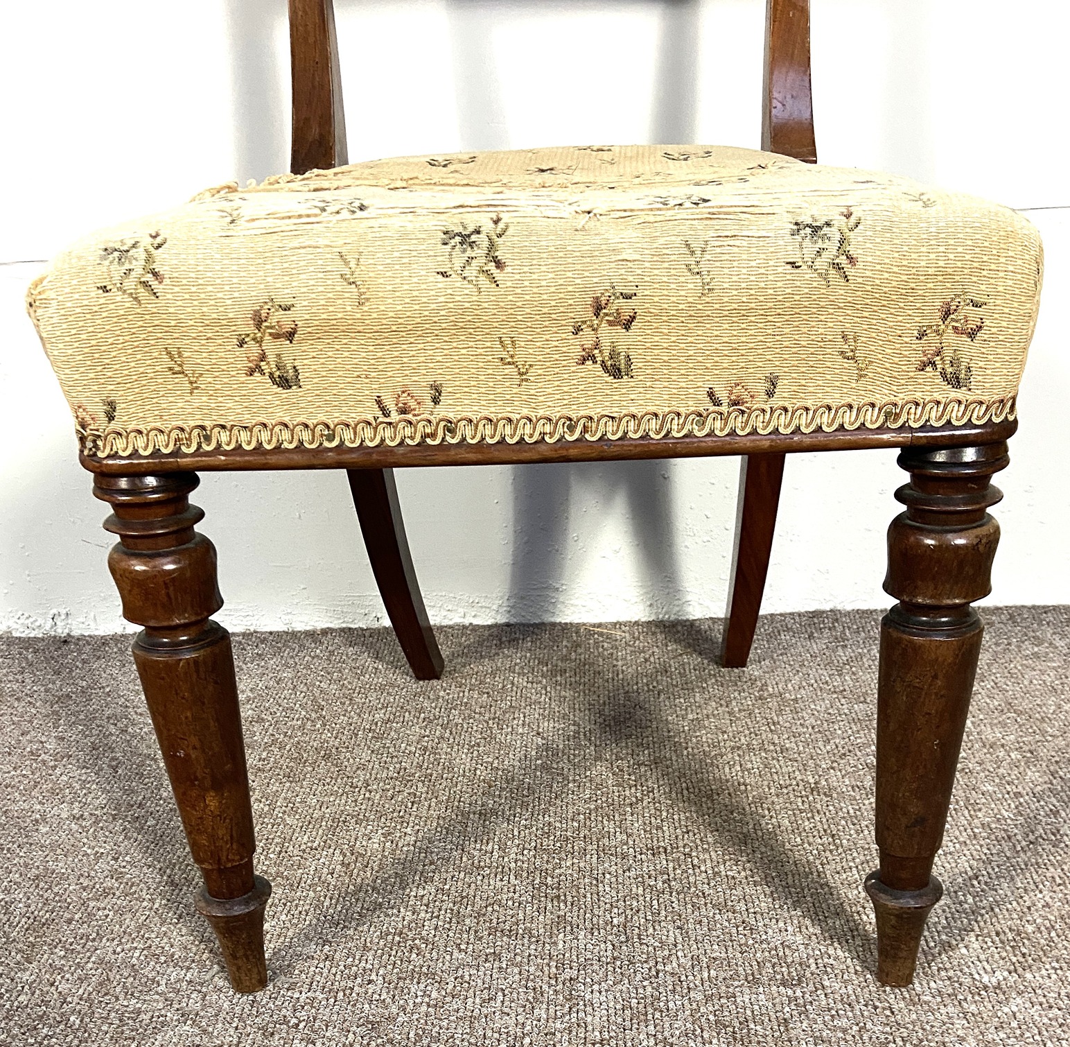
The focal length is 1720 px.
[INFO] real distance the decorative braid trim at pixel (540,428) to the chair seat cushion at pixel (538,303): 0.067 meters
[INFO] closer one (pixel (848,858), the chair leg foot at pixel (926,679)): the chair leg foot at pixel (926,679)
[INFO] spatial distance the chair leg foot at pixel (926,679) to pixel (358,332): 0.350 meters
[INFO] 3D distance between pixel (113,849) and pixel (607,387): 0.544 meters
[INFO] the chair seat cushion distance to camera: 0.849 meters
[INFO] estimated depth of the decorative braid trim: 0.878 meters
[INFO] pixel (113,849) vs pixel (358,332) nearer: pixel (358,332)
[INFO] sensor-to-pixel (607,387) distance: 0.871 meters
